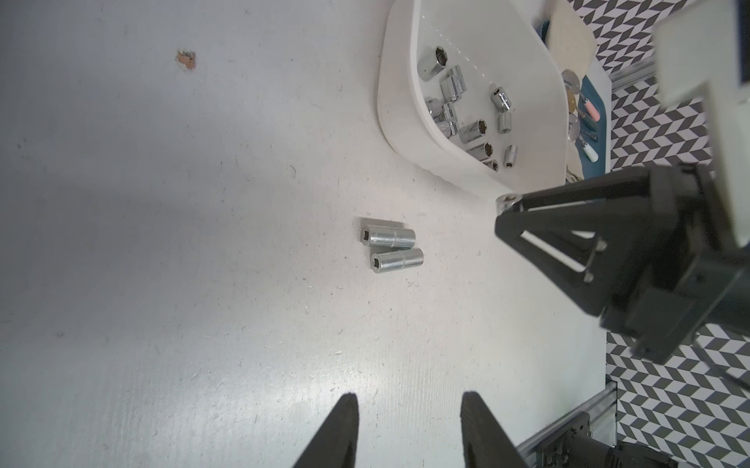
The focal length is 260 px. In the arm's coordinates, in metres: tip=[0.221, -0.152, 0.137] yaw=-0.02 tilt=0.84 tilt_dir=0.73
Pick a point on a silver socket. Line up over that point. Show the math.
Silver socket: pixel (379, 236)
Going straight down, the gripper lands at: (286, 330)
Offset right in the picture ≈ 0.069 m
Offset up in the picture ≈ 0.065 m
Picture right, in the arm's axes = (cos(yaw), sin(yaw)) = (cos(-0.02), sin(-0.02)) = (1.000, -0.020)
Picture up, in the arm's axes = (-sin(yaw), cos(yaw)) = (0.020, 1.000)
Move = offset right · picture right + offset up · picture up = 0.069 · (1.000, -0.020) + 0.065 · (0.020, 1.000) = (0.070, 0.064) m
Target = tip + move = (0.221, -0.152) + (0.070, 0.064) = (0.291, -0.088) m
Length of the move = √(0.070² + 0.064²) = 0.095 m
Lined up before the move (within 0.02 m)? 0.095 ≥ 0.02, so no
